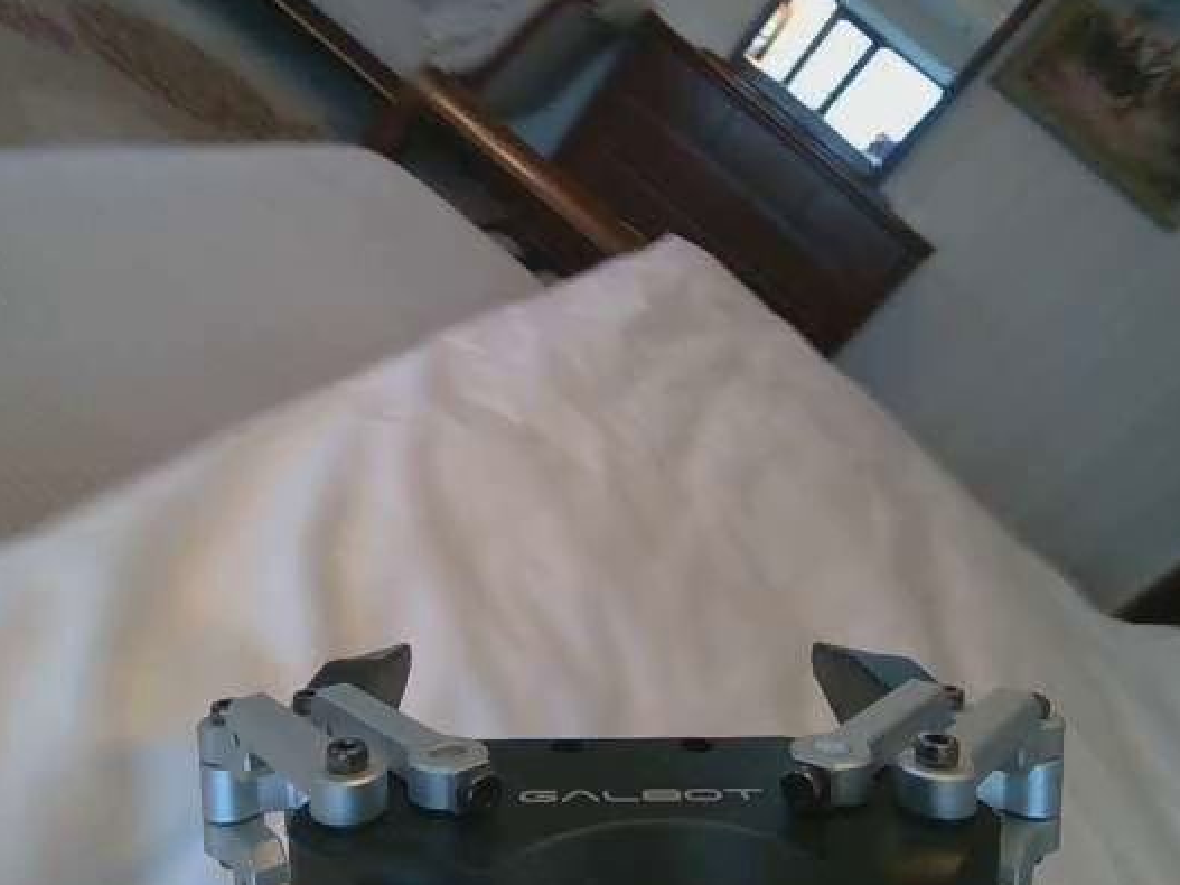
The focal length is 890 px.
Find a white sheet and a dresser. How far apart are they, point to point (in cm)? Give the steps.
White sheet: at (614, 494), depth ≈ 58.4 cm
Dresser: at (688, 151), depth ≈ 281.3 cm
Difference across the image ≈ 106.9 cm
Depth difference = 281.3 - 58.4 = 222.9 cm
Total distance = √(difference across the image² + depth difference²) = √(106.9² + 222.9²) = 247.2 cm
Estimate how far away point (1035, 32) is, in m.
2.858
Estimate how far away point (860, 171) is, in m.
3.099
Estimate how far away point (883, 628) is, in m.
0.690
